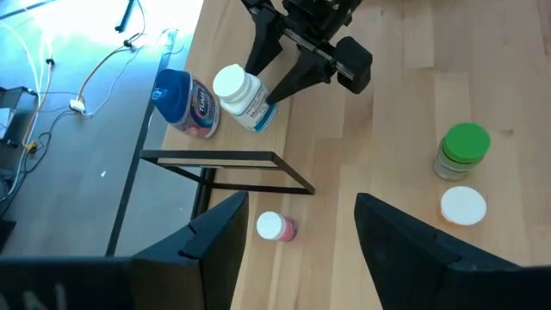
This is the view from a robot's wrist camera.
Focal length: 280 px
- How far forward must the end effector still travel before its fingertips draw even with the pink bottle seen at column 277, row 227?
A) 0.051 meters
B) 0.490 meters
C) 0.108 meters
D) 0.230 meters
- D
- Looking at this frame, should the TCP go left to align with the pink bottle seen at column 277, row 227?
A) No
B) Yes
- B
